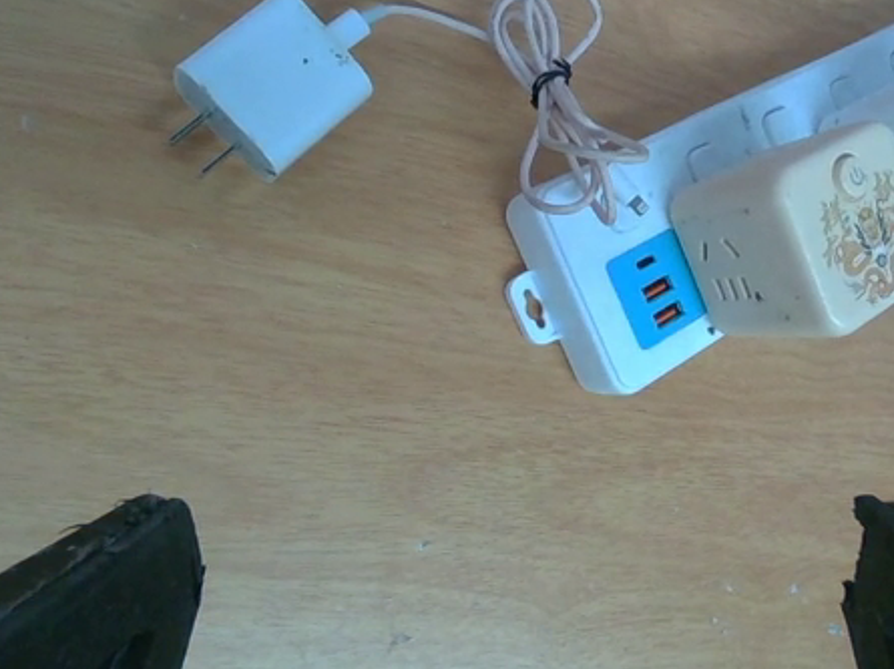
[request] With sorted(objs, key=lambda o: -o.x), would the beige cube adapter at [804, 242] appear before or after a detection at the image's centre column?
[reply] Before.
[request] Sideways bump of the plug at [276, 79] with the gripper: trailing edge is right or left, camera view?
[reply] Right.
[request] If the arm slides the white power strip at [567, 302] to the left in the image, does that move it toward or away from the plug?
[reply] Toward.
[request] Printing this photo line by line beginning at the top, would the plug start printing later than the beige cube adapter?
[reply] No.
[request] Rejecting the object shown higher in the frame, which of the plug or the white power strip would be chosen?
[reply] The white power strip.
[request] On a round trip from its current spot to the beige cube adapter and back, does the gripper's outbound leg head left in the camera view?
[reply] No.
